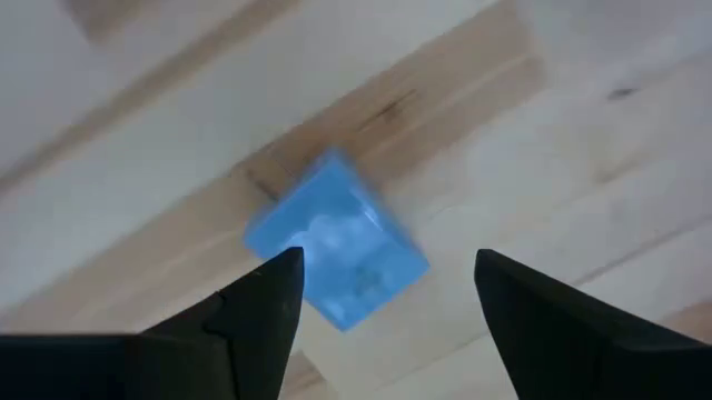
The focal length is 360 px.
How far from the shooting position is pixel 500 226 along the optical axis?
0.161 metres

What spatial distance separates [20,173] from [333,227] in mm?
125

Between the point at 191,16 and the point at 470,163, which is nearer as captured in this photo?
the point at 191,16

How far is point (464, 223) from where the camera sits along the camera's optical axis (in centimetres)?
15.9

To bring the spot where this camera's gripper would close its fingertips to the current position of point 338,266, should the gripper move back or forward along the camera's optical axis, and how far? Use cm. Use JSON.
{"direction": "forward", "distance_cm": 2.2}

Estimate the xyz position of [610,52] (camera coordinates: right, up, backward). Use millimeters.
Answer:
(99, 59, -140)

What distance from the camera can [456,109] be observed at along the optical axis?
143 mm

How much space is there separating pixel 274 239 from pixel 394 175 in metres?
0.056

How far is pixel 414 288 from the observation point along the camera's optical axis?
0.168m

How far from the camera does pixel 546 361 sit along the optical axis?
72 mm

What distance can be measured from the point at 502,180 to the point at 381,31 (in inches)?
3.09

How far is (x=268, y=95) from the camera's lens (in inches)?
5.39

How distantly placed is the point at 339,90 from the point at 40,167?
120mm

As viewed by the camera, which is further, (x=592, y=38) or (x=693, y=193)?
(x=693, y=193)

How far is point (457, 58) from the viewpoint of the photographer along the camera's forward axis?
13.7 centimetres

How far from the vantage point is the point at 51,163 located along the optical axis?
0.458ft

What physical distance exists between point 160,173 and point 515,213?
0.493 ft

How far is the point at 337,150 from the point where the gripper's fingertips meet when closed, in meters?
0.056

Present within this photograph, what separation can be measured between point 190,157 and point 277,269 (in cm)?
7.9

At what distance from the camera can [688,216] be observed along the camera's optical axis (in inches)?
6.52

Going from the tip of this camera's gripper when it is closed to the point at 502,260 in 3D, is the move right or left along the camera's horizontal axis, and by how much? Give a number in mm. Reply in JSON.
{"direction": "right", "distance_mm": 29}

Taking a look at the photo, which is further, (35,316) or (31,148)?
(35,316)

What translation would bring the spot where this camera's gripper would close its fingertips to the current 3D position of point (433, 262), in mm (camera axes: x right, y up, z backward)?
(25, -9, -55)

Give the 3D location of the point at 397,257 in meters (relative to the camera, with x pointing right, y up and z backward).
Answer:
(0.015, -0.020, -0.133)

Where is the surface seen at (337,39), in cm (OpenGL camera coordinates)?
(-0.7, 6.0, -13.2)
